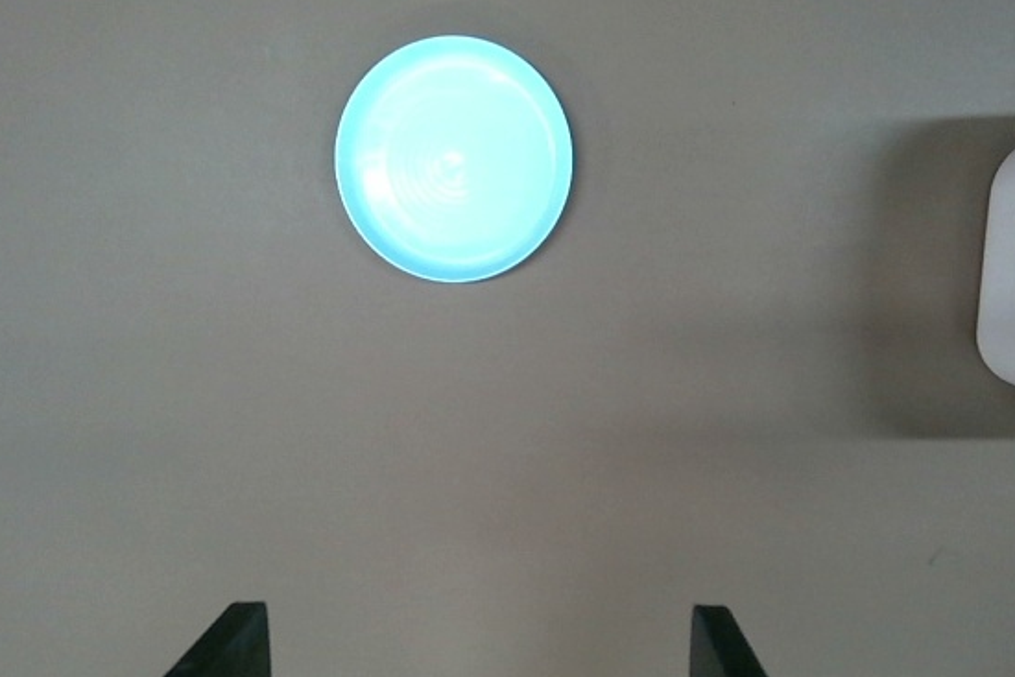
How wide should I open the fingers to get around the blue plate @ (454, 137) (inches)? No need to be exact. 7 inches
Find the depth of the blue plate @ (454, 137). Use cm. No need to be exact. 56 centimeters
